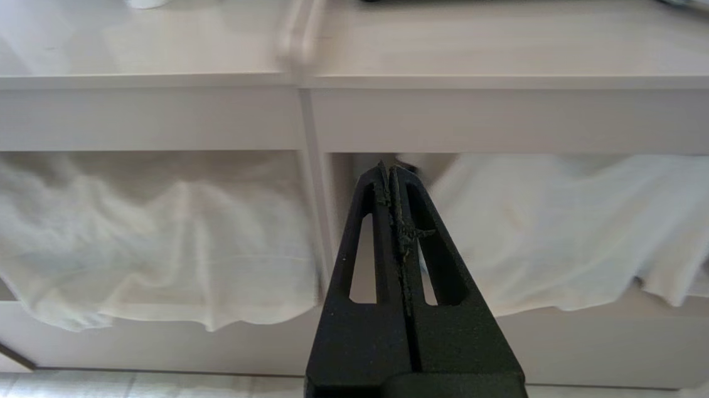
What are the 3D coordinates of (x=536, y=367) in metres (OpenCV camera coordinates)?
(0.414, 0.383, 0.924)

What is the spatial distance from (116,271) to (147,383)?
0.43 meters

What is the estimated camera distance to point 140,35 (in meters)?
0.45

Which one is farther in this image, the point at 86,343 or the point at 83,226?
the point at 86,343

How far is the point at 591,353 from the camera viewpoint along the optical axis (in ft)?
2.81

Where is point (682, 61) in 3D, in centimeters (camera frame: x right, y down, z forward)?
(30.7, -12.9, 38.2)

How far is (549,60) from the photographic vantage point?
389 mm

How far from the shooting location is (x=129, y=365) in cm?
103.5

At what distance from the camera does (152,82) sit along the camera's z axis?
400mm

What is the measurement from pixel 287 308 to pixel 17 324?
61.1cm

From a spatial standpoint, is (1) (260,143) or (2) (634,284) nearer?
(1) (260,143)

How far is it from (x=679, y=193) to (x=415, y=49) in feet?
1.58

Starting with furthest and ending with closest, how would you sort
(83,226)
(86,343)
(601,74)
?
(86,343), (83,226), (601,74)

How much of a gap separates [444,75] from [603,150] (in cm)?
20.3

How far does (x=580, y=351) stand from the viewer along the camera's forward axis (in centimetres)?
84.8

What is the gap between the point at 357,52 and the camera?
409mm

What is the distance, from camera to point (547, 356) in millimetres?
878

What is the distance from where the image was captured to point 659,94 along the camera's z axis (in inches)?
14.99

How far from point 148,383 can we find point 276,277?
596mm

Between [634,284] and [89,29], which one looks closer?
[89,29]

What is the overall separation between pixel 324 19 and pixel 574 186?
1.438ft

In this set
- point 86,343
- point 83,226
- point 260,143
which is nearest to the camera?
point 260,143

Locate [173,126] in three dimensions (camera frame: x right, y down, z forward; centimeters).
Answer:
(-19.5, -7.9, 44.2)
